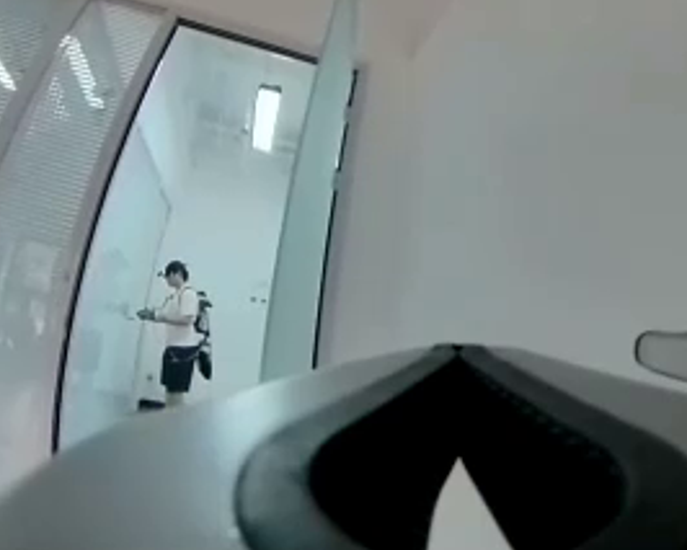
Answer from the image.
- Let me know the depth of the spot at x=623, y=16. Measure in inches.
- The camera is 21.7 inches from the spot at x=623, y=16.
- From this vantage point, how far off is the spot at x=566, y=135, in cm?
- It's about 72.9 centimetres away.
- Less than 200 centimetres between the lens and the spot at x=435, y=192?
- Yes.
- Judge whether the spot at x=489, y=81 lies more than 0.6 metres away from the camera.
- Yes.
